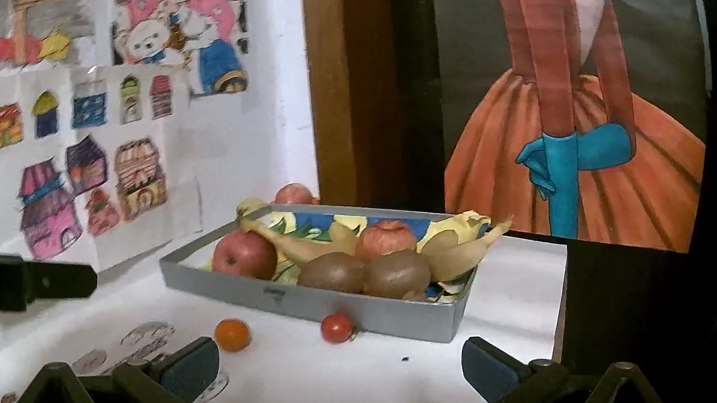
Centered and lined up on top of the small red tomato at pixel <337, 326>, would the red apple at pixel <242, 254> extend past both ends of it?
yes
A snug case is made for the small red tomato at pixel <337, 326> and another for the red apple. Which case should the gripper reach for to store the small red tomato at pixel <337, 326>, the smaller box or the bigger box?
the smaller box
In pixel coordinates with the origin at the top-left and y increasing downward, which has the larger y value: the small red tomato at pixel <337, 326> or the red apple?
the small red tomato
